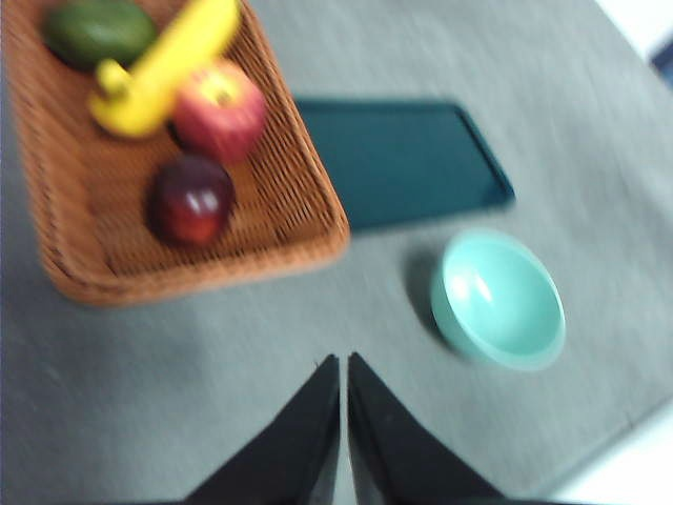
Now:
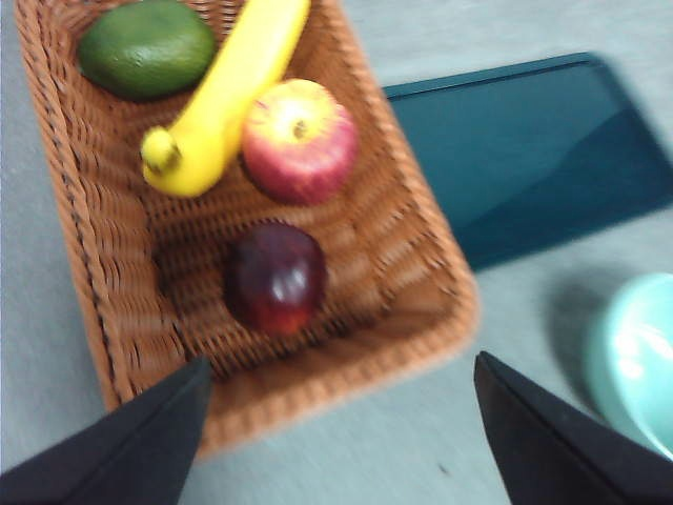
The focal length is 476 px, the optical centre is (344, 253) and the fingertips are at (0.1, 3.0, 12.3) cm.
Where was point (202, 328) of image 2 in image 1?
[123, 244]
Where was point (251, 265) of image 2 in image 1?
[175, 180]
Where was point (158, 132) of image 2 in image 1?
[111, 66]
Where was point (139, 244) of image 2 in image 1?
[77, 172]
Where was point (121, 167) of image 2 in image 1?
[68, 116]
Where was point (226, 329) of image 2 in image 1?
[144, 246]
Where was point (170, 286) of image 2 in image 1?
[99, 211]
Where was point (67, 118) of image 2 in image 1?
[32, 63]
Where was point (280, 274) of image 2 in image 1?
[198, 190]
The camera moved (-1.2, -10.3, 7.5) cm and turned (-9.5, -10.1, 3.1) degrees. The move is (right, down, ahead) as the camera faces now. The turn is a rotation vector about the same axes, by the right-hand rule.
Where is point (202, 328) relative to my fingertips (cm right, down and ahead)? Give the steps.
In image 1: (123, 244)
Lens distortion: small
Corrected for the turn = (123, 244) rotated by (9.5, 10.1, -3.1) degrees = (214, 176)
Parallax in y = 176 - 328 = -152 px
Pixels from centre = 176 - 253 = -77 px
Depth = (focal length · move down - pixels from centre · move ahead) / parallax = (476 · (-10.3) - (-77) · 7.5) / (-152) = (-4902.8 - (-577.5)) / (-152) = -4325.3 / (-152) = 28.5 cm
Right of the camera = (x - centre x) · depth / focal length = (202 - 344) · 28.5 / 476 = -8.5 cm
Down from the camera = (y - centre y) · depth / focal length = (328 - 253) · 28.5 / 476 = 4.5 cm
From the fingertips = (right, down, depth) - fingertips = (-8.5, 4.5, 28.5) - (0.1, 3.0, 12.3) = (-8.6, 1.5, 16.2) cm
Between the fingers? no
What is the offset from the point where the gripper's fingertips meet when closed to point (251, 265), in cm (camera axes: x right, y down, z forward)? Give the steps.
In image 1: (175, 180)
Lens distortion: small
Corrected for the turn = (175, 180) rotated by (9.5, 10.1, -3.1) degrees = (255, 109)
Parallax in y = 109 - 265 = -156 px
Pixels from centre = 109 - 253 = -144 px
Depth = (focal length · move down - pixels from centre · move ahead) / parallax = (476 · (-10.3) - (-144) · 7.5) / (-156) = (-4902.8 - (-1080)) / (-156) = -3822.8 / (-156) = 24.5 cm
Right of the camera = (x - centre x) · depth / focal length = (251 - 344) · 24.5 / 476 = -4.8 cm
Down from the camera = (y - centre y) · depth / focal length = (265 - 253) · 24.5 / 476 = 0.6 cm
From the fingertips = (right, down, depth) - fingertips = (-4.8, 0.6, 24.5) - (0.1, 3.0, 12.3) = (-4.9, -2.4, 12.2) cm
Between the fingers? no
